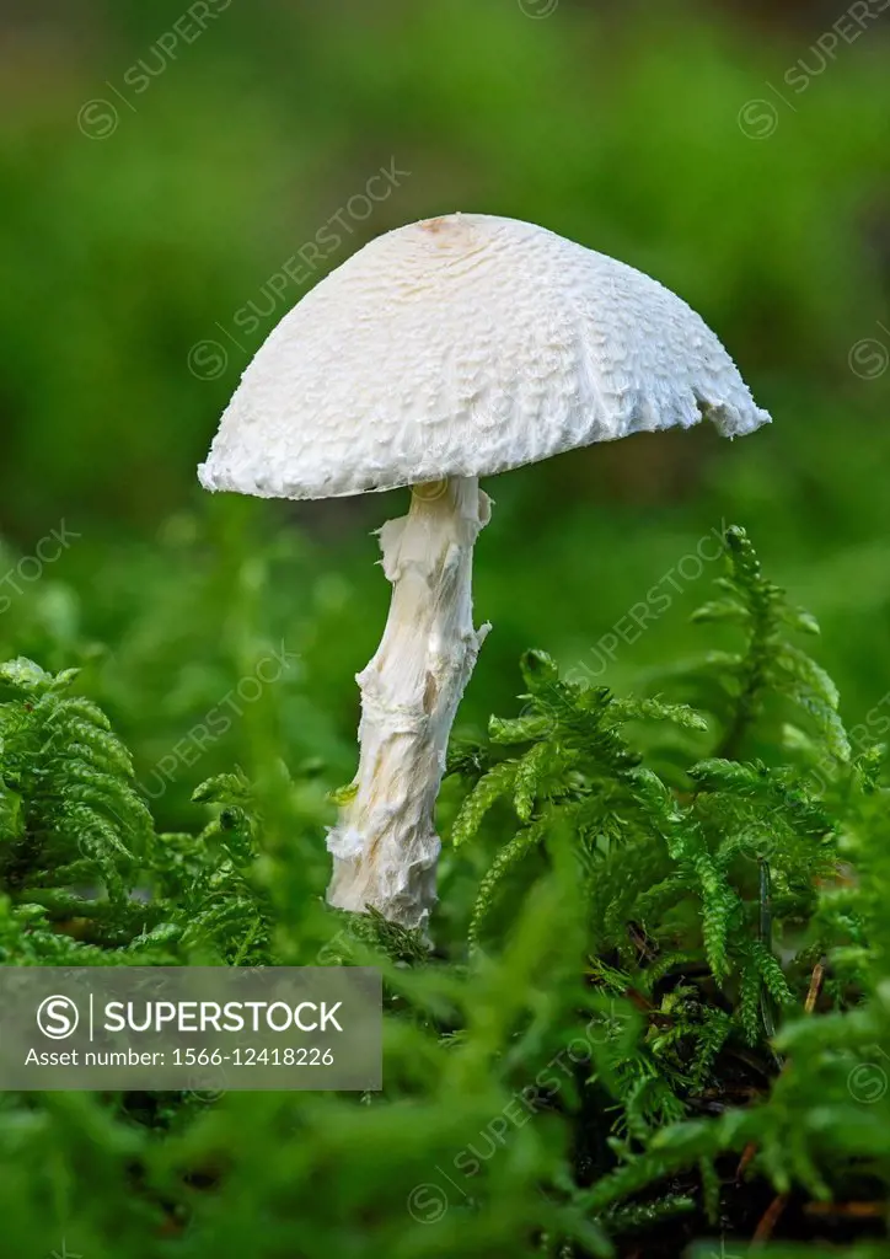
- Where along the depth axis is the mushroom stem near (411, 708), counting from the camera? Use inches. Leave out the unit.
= 5.1
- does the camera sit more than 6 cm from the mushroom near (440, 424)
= yes
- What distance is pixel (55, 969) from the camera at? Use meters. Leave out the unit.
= 0.113
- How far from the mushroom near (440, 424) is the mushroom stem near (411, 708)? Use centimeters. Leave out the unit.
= 2.7
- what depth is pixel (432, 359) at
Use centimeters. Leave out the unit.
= 11.4
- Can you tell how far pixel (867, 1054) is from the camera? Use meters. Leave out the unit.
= 0.105
